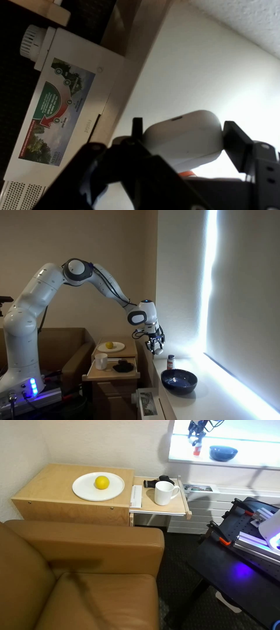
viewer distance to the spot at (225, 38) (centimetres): 26.8
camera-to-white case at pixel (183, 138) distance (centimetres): 15.3
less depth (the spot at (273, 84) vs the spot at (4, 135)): spot at (273, 84)
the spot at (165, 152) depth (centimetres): 15.3
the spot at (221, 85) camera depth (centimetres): 28.5
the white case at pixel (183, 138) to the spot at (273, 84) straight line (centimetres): 23.6
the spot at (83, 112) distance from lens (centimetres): 42.3
